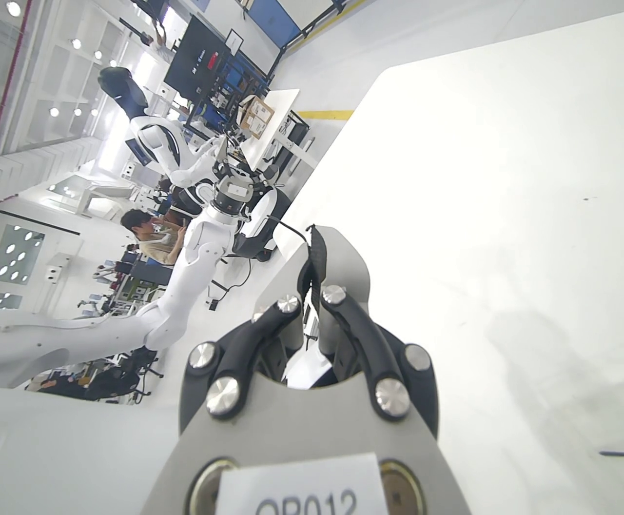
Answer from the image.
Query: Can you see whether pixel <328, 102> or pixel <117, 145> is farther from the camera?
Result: pixel <117, 145>
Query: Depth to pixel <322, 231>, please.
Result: 12 centimeters
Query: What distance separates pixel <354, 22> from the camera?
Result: 255 centimeters
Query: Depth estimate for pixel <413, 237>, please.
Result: 37 centimeters
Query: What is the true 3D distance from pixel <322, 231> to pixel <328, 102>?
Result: 278 centimeters
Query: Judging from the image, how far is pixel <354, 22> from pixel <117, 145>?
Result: 448 centimeters
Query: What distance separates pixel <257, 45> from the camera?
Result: 386 centimeters
